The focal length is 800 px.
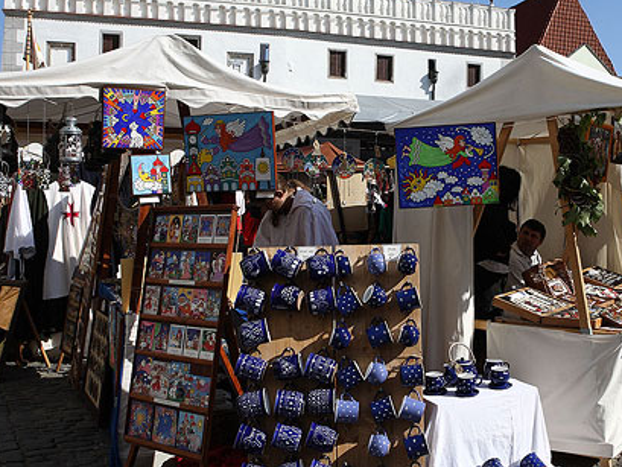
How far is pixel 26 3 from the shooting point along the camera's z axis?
28.9m

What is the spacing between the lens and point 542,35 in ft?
119

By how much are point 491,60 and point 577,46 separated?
5804 millimetres

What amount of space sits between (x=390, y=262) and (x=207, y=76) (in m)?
2.83

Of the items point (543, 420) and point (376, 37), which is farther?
point (376, 37)

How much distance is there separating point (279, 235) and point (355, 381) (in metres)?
2.21

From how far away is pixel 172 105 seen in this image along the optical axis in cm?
838

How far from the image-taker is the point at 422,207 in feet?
17.2

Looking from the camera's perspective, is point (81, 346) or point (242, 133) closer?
point (242, 133)

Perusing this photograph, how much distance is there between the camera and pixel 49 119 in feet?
29.2

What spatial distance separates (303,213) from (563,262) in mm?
1876

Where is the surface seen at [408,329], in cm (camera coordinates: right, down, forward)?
(50, 49, 408)

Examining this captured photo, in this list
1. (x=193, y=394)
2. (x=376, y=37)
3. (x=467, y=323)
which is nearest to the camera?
(x=193, y=394)

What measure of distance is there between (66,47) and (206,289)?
26891 mm

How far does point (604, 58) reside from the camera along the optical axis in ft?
125

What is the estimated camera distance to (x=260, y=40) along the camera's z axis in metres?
30.9

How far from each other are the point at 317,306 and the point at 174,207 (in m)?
1.29

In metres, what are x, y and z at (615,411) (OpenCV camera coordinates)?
(1.76, 1.03, 4.47)

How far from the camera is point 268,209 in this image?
606 cm

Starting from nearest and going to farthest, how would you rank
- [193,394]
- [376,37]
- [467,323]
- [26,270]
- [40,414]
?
[193,394] < [467,323] < [40,414] < [26,270] < [376,37]

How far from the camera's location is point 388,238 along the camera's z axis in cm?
1062

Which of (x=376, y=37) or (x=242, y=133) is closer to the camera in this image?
(x=242, y=133)

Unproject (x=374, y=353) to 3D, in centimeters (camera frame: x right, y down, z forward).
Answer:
(33, 62, 412)
